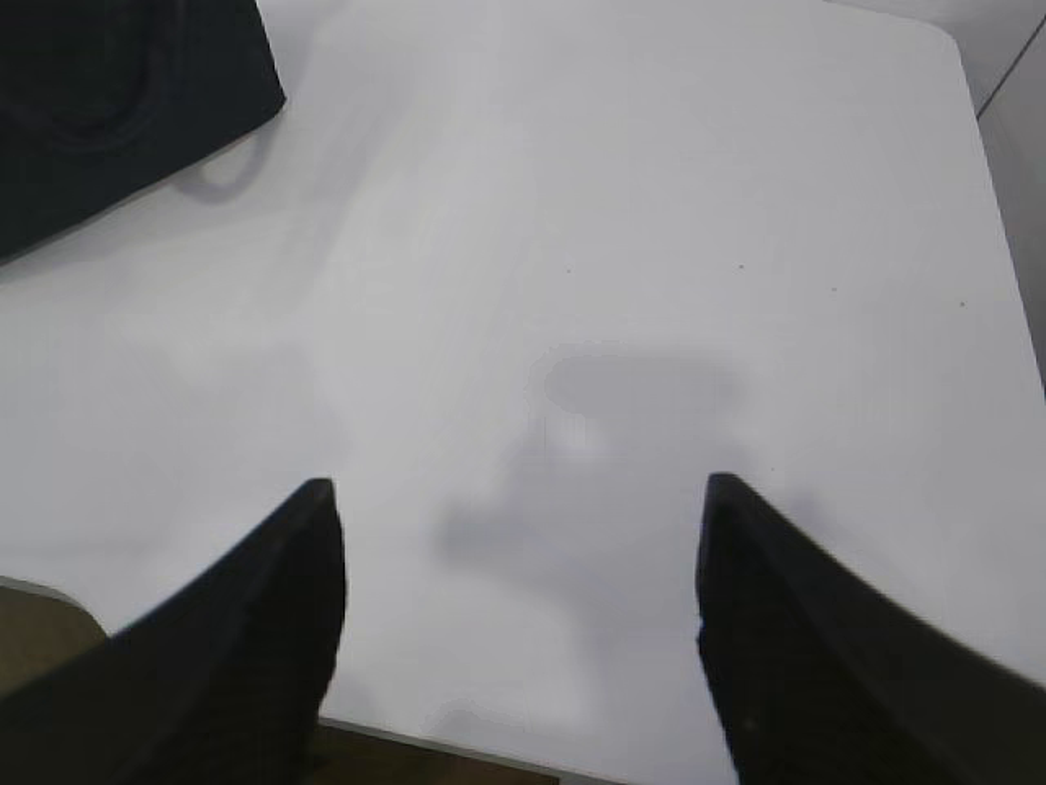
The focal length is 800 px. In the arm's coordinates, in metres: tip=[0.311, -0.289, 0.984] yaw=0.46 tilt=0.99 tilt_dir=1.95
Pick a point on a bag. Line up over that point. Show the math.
Bag: at (123, 90)
Where the gripper would land: (434, 739)
Offset right in the image: about -0.153 m
Offset up in the image: about 0.254 m
Image right, in the arm's axes = (cos(yaw), sin(yaw)) = (cos(0.46), sin(0.46)) = (0.896, 0.444)
Image up, in the arm's axes = (-sin(yaw), cos(yaw)) = (-0.444, 0.896)
Move = offset right * image right + offset up * image up = -0.153 * (0.896, 0.444) + 0.254 * (-0.444, 0.896) = (-0.250, 0.160) m
Target = tip + move = (0.311, -0.289) + (-0.250, 0.160) = (0.061, -0.129) m
Distance to move = sqrt((-0.250)^2 + 0.160^2) = 0.297 m
Lined up before moving (within 0.02 m)? 0.297 >= 0.02, so no
